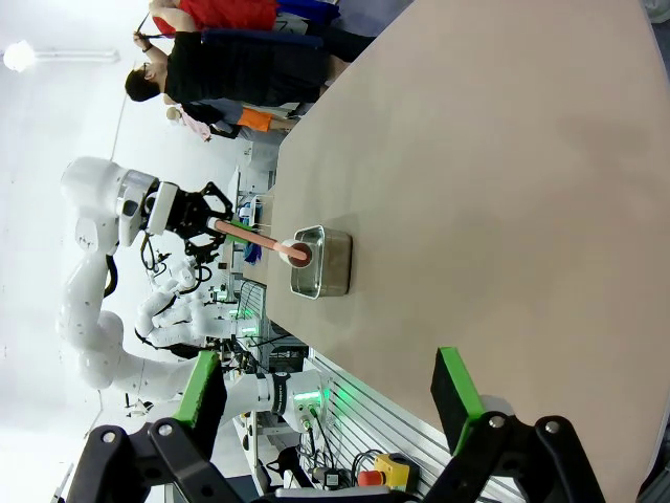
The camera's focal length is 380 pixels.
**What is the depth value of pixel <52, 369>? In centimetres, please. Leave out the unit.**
440.0

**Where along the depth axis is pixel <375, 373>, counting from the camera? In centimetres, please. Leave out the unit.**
53.3

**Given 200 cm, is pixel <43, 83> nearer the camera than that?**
No.

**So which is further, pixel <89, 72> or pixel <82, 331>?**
pixel <89, 72>

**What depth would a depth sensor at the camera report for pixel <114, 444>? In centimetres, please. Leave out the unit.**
8.2

